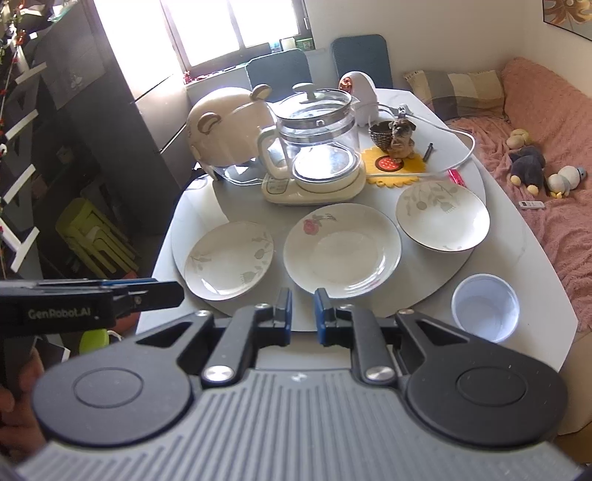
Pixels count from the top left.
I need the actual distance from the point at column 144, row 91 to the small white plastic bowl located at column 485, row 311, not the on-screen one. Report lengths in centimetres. 163.2 centimeters
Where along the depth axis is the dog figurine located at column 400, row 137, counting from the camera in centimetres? 57.1 centimeters
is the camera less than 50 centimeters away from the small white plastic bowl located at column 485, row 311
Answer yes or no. yes
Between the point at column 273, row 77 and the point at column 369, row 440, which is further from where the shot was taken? the point at column 273, row 77
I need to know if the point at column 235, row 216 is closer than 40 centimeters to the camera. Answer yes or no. no
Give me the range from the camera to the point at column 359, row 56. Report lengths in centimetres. 140.1 centimeters
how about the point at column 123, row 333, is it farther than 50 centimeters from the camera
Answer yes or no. yes
